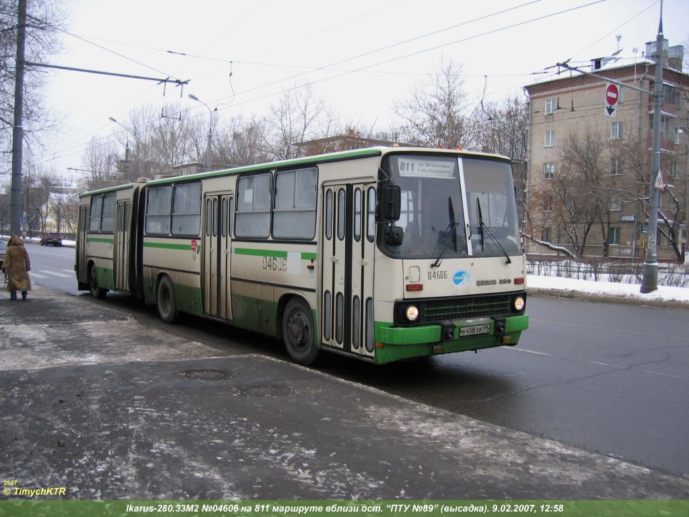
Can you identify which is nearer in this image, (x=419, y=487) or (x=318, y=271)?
(x=419, y=487)

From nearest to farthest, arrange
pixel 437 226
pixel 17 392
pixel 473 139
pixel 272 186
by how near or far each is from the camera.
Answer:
pixel 17 392
pixel 437 226
pixel 272 186
pixel 473 139

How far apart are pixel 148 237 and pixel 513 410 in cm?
935

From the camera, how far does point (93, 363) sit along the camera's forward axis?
7.75m

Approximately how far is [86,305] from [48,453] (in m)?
10.5

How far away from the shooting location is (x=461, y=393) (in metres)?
7.27

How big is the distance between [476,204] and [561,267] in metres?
19.4

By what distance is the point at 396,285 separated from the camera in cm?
698

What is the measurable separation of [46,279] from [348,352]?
19.3 m

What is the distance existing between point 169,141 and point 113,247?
42.2m

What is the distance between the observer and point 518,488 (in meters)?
4.18

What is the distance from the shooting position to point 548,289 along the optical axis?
2055 centimetres

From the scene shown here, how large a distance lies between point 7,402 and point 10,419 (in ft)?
1.93

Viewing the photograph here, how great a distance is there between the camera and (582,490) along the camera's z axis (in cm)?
418

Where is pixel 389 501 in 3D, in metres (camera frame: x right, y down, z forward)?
(0.28, 1.53, 3.90)

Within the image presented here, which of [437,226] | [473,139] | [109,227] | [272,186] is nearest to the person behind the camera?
[437,226]

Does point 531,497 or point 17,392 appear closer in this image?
point 531,497

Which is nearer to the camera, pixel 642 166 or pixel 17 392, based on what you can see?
pixel 17 392

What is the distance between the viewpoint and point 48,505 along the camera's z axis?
371 centimetres

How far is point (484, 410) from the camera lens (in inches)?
257

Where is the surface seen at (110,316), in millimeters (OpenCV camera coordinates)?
(-4640, 1155, 12266)

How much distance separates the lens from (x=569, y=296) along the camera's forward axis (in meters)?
19.6

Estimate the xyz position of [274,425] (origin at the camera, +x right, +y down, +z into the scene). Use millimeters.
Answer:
(-606, 1454, 5375)
